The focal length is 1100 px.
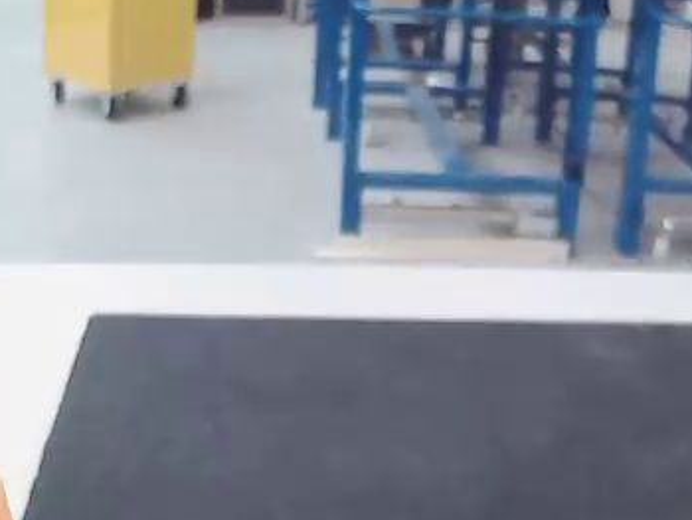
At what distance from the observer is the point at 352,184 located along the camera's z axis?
10.840 ft

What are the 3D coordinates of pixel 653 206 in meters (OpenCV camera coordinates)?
(1.071, -0.194, 3.711)

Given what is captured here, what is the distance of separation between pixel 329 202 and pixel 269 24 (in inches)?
143.87

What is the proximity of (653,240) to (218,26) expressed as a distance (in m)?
4.117

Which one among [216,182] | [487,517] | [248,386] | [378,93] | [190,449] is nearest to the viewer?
[487,517]

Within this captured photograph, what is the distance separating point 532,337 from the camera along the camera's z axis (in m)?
0.977

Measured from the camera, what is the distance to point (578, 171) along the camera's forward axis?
11.066 feet

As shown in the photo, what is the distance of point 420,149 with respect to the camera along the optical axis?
4129 mm

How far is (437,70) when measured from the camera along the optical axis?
4.659m

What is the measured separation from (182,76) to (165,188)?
1.297 metres

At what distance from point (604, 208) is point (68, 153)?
204.1cm

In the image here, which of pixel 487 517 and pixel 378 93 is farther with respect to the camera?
pixel 378 93

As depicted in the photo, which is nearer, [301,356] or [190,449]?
[190,449]

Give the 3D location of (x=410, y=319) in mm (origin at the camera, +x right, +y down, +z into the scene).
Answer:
(59, 54, 1004)

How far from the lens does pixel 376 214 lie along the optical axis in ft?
11.627

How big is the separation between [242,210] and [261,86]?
1.898 meters

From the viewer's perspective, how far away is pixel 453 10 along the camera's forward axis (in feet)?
10.100

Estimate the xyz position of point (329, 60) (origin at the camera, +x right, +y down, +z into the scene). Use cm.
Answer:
(-8.0, -85.6, 460.9)

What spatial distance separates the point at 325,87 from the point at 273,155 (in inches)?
27.73

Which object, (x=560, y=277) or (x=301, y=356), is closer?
(x=301, y=356)

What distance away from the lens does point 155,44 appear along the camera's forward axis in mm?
4717

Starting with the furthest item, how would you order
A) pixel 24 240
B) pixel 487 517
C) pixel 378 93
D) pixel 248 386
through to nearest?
pixel 378 93 > pixel 24 240 > pixel 248 386 > pixel 487 517

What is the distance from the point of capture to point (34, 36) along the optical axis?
643.5 centimetres
